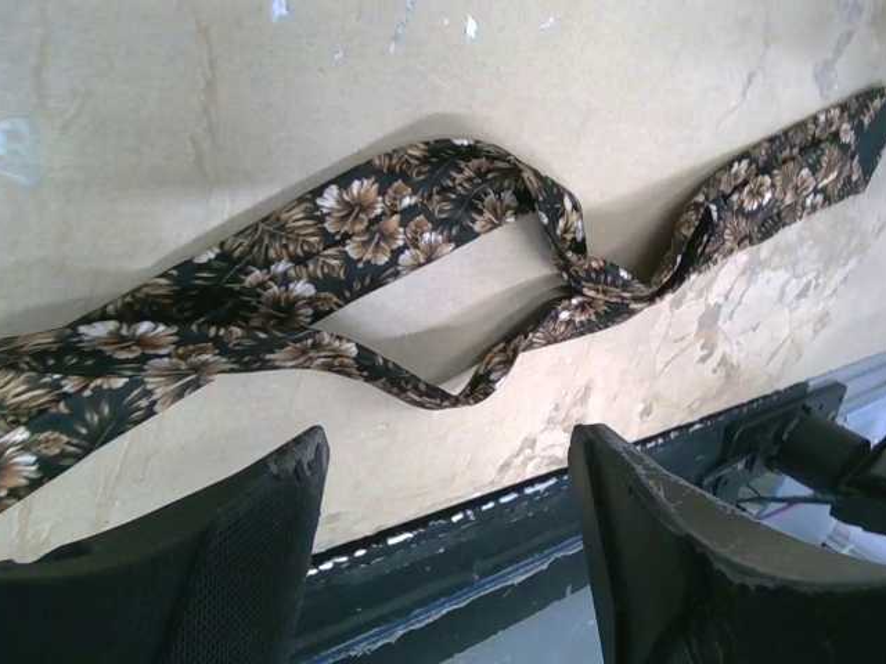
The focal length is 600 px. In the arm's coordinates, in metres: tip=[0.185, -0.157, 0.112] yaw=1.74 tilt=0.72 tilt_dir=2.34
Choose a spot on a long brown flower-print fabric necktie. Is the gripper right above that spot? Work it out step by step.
Long brown flower-print fabric necktie: pixel (20, 401)
Where the gripper would land: (312, 309)
Error right in the picture ≈ -0.092 m
Error up in the picture ≈ -0.010 m
Picture right, in the arm's axes = (cos(yaw), sin(yaw)) = (cos(1.74), sin(1.74)) = (-0.168, 0.986)
Picture up, in the arm's axes = (-sin(yaw), cos(yaw)) = (-0.986, -0.168)
Move = error right × picture right + error up × picture up = -0.092 × (-0.168, 0.986) + (-0.010) × (-0.986, -0.168) = (0.025, -0.089) m
Goal = tip + move = (0.185, -0.157) + (0.025, -0.089) = (0.210, -0.246) m
Distance to move = √(0.025² + (-0.089)²) = 0.092 m
Lined up (within 0.02 m)? 0.092 ≥ 0.02, so no
